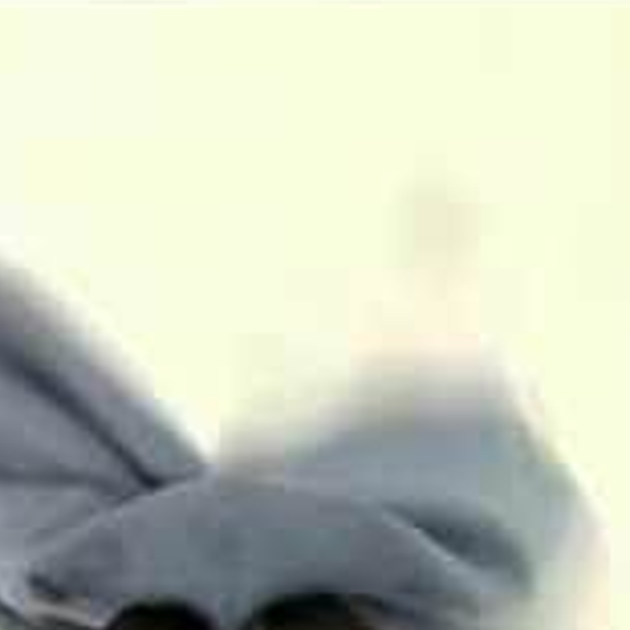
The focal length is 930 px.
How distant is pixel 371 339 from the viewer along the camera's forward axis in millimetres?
450

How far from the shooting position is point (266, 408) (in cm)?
47.2

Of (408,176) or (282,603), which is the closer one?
(282,603)

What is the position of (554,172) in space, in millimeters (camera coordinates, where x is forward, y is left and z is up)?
(416, -102, 60)

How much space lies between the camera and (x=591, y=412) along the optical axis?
39.7cm

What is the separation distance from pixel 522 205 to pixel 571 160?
2.6 centimetres

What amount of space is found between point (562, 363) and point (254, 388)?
154 millimetres

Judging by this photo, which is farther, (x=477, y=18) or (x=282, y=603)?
(x=477, y=18)

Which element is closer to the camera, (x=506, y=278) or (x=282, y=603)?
(x=282, y=603)

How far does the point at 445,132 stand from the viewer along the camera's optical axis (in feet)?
1.454

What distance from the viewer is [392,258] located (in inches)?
17.69

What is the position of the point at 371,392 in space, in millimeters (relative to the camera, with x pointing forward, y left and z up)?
(445, -27, -37)

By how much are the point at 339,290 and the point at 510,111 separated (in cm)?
11.1

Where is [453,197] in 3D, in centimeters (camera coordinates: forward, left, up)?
(43.9, -6.2, 5.3)

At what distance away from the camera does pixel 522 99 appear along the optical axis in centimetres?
42.6

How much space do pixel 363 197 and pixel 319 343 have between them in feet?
0.244

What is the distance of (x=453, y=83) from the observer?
1.452 ft

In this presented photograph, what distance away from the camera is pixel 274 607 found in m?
0.155

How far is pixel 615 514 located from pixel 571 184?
0.139 meters

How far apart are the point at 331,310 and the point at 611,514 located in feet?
0.518

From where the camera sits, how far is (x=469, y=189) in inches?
17.12
